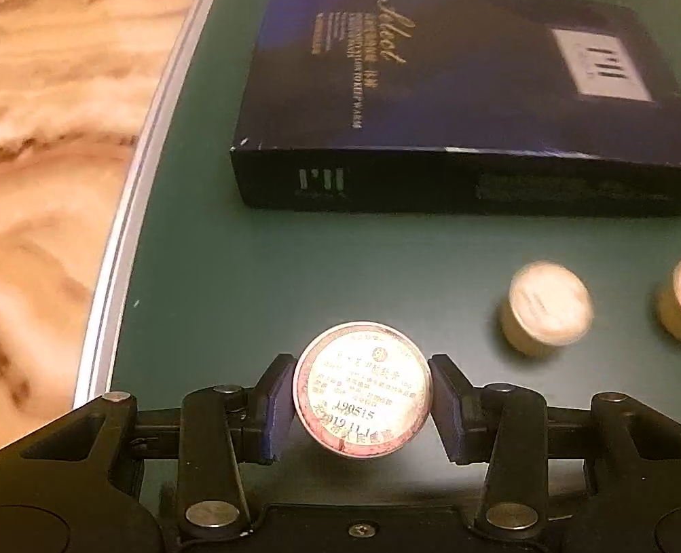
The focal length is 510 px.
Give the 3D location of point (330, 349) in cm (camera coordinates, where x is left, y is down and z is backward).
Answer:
(0.3, 2.1, -14.4)

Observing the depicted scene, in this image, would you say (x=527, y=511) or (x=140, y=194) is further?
(x=140, y=194)

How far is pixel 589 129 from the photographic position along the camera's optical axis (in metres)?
0.242

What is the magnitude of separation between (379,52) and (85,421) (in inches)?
9.86

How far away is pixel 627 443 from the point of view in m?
0.077

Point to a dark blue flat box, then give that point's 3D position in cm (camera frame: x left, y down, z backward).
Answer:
[471, 100], at (-6.9, -9.3, -25.1)

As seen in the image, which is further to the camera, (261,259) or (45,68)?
(45,68)

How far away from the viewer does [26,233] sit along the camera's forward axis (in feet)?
0.962

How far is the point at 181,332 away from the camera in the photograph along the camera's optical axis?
248mm

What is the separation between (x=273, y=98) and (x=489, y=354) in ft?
0.562

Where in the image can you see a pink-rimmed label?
(362, 387)

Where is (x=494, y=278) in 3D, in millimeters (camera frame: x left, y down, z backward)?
(-81, 2, -259)

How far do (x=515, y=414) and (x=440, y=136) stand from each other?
0.177 metres

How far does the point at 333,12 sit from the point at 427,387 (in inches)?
9.93

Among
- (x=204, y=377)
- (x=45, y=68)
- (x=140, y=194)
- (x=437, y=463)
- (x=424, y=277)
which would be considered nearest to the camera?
(x=437, y=463)

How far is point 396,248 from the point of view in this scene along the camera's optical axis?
10.56 inches

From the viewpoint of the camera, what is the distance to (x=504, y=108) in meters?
0.249

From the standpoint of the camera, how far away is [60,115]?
13.63 inches

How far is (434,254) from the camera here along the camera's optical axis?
0.266m
